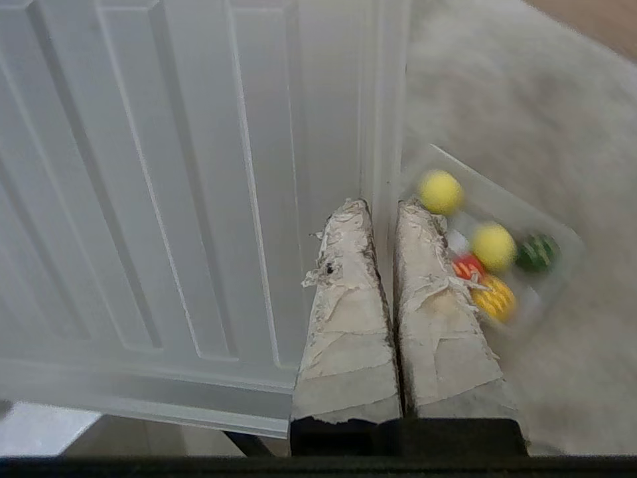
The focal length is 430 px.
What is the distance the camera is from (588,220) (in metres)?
0.669

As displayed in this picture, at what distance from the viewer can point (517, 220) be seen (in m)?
0.679

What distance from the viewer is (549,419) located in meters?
0.583

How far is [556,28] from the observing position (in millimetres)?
804

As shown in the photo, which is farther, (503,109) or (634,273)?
(503,109)

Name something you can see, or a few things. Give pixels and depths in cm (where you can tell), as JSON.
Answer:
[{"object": "ribbed lid", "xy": [117, 198]}, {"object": "yellow die", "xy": [494, 298], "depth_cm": 60.8}]

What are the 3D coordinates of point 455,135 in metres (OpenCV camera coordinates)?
(0.246, -0.185, 0.753)

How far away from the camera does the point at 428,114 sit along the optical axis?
77.4 centimetres

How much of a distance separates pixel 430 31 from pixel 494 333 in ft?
1.957

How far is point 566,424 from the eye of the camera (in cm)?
57.8

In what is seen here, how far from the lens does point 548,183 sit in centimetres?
69.9

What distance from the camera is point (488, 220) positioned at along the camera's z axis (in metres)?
0.683

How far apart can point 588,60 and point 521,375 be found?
601 mm

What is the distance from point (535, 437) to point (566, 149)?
18.64 inches

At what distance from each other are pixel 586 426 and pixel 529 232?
0.292 meters

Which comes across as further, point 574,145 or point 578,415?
point 574,145

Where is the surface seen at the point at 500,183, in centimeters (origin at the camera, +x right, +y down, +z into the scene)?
(31.1, -9.4, 71.0)
